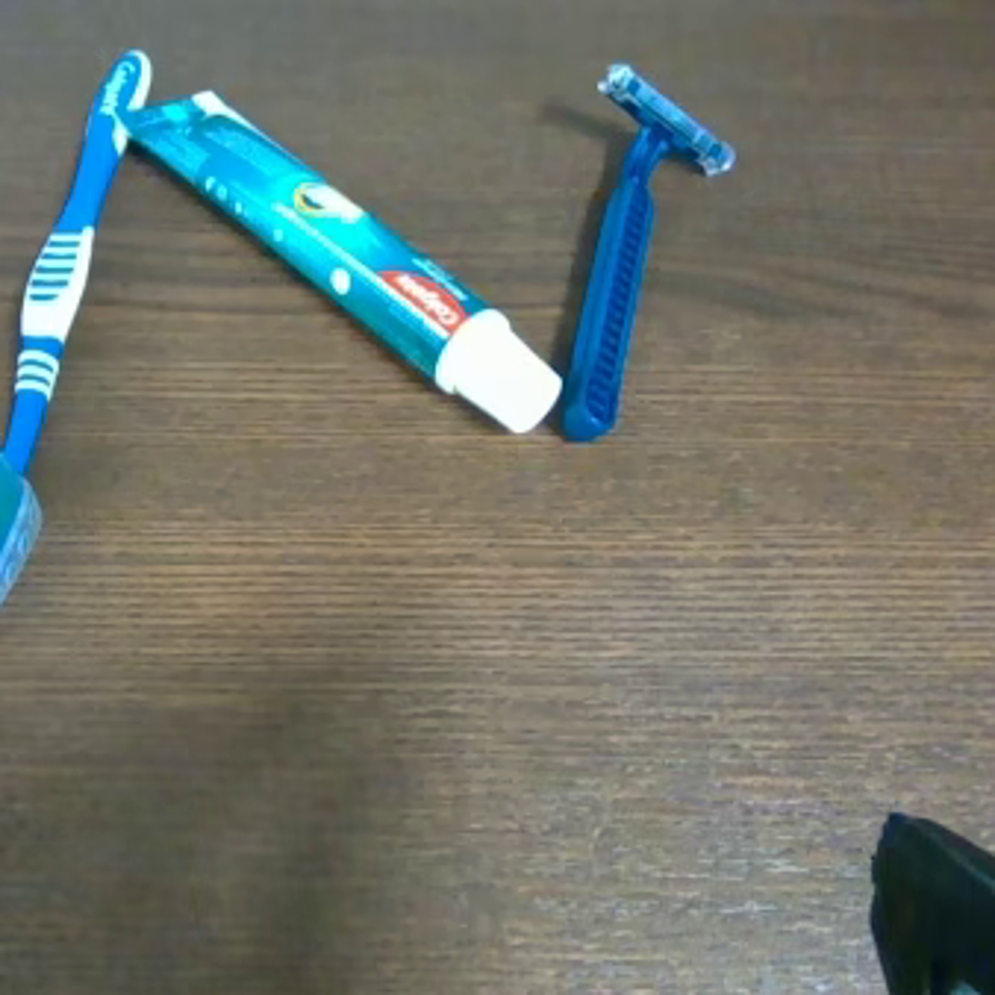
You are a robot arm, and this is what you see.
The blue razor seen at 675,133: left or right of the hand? right
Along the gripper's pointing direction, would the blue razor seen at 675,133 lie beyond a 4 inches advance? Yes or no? Yes.
